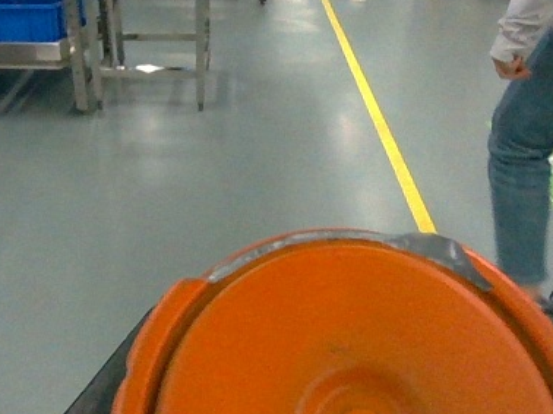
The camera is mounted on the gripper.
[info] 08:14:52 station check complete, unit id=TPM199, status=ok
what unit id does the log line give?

the unit id is TPM199.

How far into the scene is the spot at column 534, row 322, counting from the camera? (in cm) Reply in plain English.

About 7.5cm.

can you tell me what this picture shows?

a big round orange object with grey tape along its rim fills the bottom of the view, with a grey floor, a yellow line, a metal rack with a blue bin and a person in jeans beyond it.

The orange cap located at column 360, row 397 — depth? (in cm) Reply in plain English.

Roughly 7.4cm.

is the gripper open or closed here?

can't tell, no jaws are clearly visible

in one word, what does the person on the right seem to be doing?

walking

